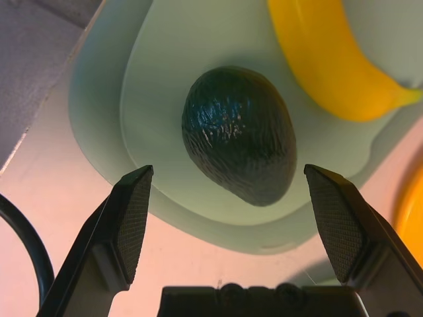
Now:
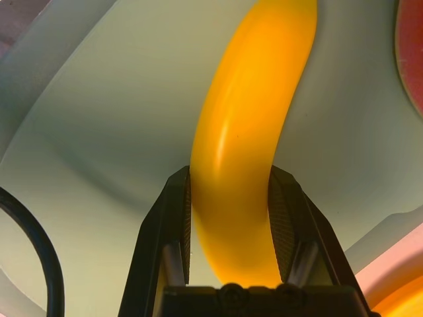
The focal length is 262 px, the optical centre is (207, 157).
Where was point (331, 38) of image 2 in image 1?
out of view
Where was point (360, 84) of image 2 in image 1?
out of view
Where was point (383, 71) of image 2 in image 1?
out of view
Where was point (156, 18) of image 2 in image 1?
out of view
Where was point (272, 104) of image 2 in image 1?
out of view
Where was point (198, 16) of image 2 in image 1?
out of view
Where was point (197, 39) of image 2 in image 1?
out of view
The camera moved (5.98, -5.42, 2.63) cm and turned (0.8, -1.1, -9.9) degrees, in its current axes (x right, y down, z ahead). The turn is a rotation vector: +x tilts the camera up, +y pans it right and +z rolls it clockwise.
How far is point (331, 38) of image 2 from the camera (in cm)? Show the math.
In image 1: out of view, so can't triangulate
Depth ≈ 12.1 cm
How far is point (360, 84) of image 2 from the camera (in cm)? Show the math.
In image 1: out of view, so can't triangulate
Depth ≈ 13.0 cm
